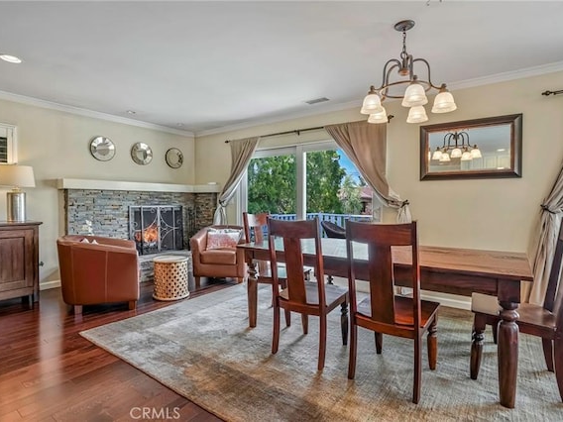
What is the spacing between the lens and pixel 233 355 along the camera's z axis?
8.09ft

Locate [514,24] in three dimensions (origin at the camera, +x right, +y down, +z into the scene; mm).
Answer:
(1699, -1362, 2479)

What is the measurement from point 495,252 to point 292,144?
122 inches

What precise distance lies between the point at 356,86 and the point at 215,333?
9.76 ft

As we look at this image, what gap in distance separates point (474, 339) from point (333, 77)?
8.76 feet

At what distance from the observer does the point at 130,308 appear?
11.3 ft

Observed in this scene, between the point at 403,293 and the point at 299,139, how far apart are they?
2519mm

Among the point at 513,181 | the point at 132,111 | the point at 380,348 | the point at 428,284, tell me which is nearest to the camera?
the point at 428,284

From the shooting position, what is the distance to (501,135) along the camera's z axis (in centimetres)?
347

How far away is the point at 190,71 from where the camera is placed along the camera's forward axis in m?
3.27

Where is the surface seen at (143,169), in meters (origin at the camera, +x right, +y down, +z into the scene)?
(-2.29, -0.68, 5.43)

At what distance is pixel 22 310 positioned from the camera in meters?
3.42

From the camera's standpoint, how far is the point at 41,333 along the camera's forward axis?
2.82 m

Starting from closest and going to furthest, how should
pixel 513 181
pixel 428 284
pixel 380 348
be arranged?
pixel 428 284 < pixel 380 348 < pixel 513 181

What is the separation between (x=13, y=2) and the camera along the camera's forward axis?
2098mm

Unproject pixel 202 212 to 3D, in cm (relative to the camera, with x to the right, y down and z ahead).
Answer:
(-144, 3, 604)

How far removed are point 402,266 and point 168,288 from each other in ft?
8.94

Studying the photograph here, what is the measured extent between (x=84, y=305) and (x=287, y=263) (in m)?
2.37

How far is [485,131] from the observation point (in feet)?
11.7

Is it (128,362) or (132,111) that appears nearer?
(128,362)

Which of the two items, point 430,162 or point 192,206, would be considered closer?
point 430,162

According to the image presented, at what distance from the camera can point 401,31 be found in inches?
99.8

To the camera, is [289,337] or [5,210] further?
[5,210]
